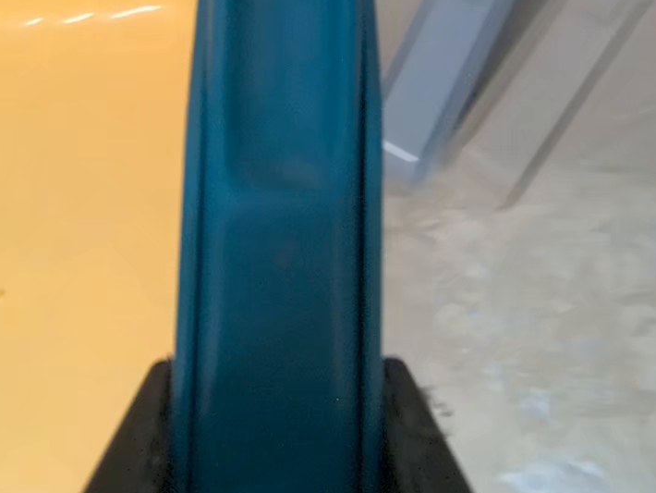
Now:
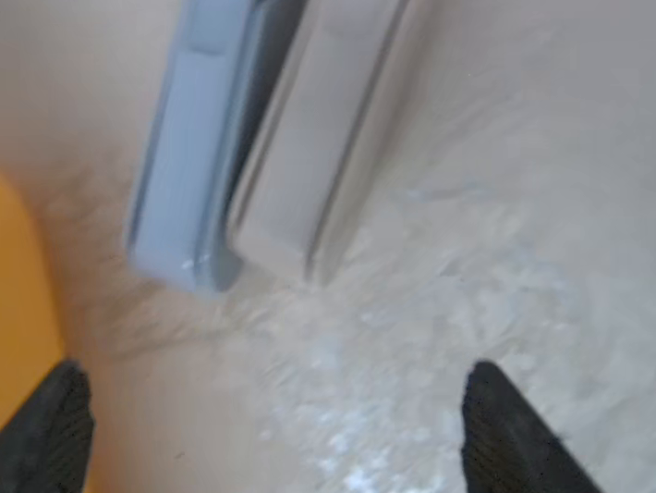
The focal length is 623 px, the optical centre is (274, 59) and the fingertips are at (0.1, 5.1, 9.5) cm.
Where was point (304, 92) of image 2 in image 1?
[545, 54]
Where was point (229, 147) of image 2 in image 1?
[468, 80]
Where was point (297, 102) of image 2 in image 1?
[537, 60]
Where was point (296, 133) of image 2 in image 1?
[531, 84]
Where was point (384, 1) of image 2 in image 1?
[625, 2]
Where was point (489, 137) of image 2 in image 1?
out of view
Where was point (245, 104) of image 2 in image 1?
[488, 51]
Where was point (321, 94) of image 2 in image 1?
[559, 60]
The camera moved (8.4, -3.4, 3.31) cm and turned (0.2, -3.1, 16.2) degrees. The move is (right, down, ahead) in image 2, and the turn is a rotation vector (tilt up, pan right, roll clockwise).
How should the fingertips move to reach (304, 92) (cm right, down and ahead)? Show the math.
Match in image 1: (545, 54)
Lens distortion: small
Corrected for the turn = (545, 54) rotated by (-0.2, 3.1, -16.2) degrees = (573, -26)
Shift in x = 573 - 304 = 269 px
Pixels from centre = 573 - 274 = 299 px
Depth = (focal length * move right - pixels from centre * move ahead) / shift = (623 * 8.4 - 299 * 3.31) / 269 = (5233.2 - 989.69) / 269 = 4243.51 / 269 = 15.8 cm
Right of the camera = (x - centre x) * depth / focal length = (304 - 274) * 15.8 / 623 = 0.8 cm
Down from the camera = (y - centre y) * depth / focal length = (92 - 59) * 15.8 / 623 = 0.8 cm
From the fingertips = (right, down, depth) - fingertips = (0.8, 0.8, 15.8) - (0.1, 5.1, 9.5) = (0.7, -4.3, 6.3) cm
Between the fingers? no
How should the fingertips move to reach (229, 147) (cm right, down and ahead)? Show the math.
Match in image 1: (468, 80)
Lens distortion: small
Corrected for the turn = (468, 80) rotated by (-0.2, 3.1, -16.2) degrees = (504, 22)
Shift in x = 504 - 229 = 275 px
Pixels from centre = 504 - 274 = 230 px
Depth = (focal length * move right - pixels from centre * move ahead) / shift = (623 * 8.4 - 230 * 3.31) / 275 = (5233.2 - 761.3) / 275 = 4471.9 / 275 = 16.3 cm
Right of the camera = (x - centre x) * depth / focal length = (229 - 274) * 16.3 / 623 = -1.2 cm
Down from the camera = (y - centre y) * depth / focal length = (147 - 59) * 16.3 / 623 = 2.3 cm
From the fingertips = (right, down, depth) - fingertips = (-1.2, 2.3, 16.3) - (0.1, 5.1, 9.5) = (-1.3, -2.8, 6.8) cm
Between the fingers? no
